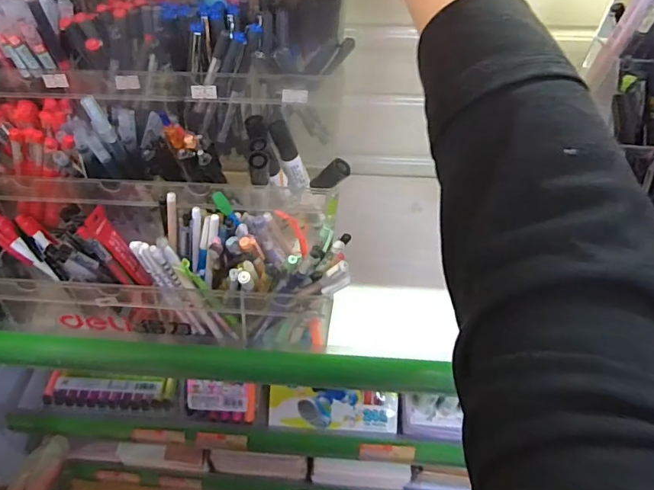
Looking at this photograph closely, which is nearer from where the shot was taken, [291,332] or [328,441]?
[291,332]

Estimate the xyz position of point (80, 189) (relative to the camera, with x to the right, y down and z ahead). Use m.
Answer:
(-0.227, -0.050, 0.393)

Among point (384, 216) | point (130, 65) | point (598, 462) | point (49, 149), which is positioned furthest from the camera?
point (384, 216)

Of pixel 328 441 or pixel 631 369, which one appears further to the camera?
pixel 328 441

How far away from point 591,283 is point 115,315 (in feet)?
1.28

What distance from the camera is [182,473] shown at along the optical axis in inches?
30.29

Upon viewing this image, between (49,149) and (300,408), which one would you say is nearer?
(49,149)

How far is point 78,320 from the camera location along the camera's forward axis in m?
0.44

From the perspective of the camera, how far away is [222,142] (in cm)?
42.3

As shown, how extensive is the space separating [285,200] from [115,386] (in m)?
0.40

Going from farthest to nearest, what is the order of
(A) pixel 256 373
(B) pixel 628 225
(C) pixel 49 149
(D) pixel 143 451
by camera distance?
(D) pixel 143 451
(A) pixel 256 373
(C) pixel 49 149
(B) pixel 628 225

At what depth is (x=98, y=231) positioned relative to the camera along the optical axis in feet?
1.31

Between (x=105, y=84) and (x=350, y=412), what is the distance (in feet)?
1.63

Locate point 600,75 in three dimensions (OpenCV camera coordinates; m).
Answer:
(0.251, -0.162, 0.463)

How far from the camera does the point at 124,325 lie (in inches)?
17.59

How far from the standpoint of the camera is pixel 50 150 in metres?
0.35

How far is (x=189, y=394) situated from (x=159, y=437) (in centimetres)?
7.2

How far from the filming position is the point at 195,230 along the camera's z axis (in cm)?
40.0

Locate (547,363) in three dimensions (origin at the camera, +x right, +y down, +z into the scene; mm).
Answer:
(96, 51, 231)

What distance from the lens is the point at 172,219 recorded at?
397mm

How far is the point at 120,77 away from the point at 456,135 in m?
0.28

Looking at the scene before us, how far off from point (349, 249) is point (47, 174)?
1.416 feet

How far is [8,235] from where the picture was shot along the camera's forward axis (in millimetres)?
402
